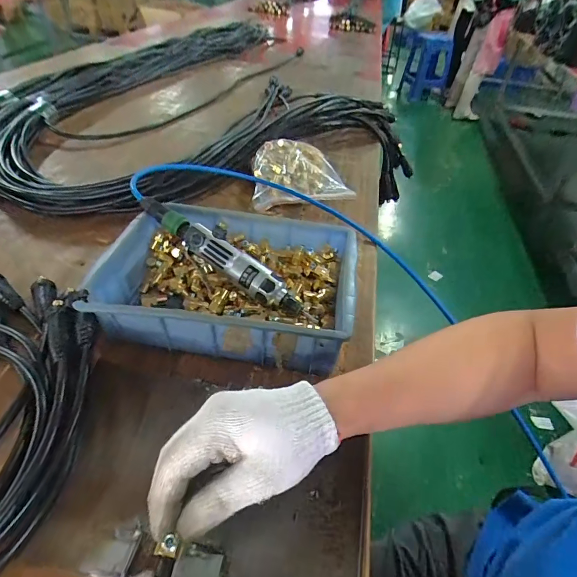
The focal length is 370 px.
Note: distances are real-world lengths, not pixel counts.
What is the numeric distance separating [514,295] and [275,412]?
1990 mm

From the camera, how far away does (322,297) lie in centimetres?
48.3

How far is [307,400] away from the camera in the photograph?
296 mm

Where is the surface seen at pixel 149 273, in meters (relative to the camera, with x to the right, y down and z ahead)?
(-0.190, -0.021, 0.510)

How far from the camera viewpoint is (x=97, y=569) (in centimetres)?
27.6

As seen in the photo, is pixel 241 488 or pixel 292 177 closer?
pixel 241 488

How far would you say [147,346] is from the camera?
44.8 cm

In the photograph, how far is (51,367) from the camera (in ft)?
1.218

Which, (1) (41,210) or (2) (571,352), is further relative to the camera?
(1) (41,210)

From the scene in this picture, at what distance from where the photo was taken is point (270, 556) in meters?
0.293

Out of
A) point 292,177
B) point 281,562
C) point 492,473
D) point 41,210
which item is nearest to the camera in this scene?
point 281,562

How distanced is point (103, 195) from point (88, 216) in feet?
0.147

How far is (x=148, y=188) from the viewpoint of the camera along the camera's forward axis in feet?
2.118

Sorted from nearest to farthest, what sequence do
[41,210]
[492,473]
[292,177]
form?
[41,210] → [292,177] → [492,473]

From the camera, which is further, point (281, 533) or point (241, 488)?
point (281, 533)

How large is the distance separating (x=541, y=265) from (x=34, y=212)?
2.170 meters

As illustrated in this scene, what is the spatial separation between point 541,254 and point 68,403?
2.211 metres

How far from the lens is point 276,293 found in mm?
452

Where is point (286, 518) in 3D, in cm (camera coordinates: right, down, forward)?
(-0.1, 19.3, 31.3)

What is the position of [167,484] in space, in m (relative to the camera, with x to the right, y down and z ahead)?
(-0.082, 0.133, 0.253)

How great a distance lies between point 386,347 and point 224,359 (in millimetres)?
1146

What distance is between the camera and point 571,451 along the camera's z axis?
107.3cm

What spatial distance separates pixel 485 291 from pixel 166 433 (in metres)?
1.894
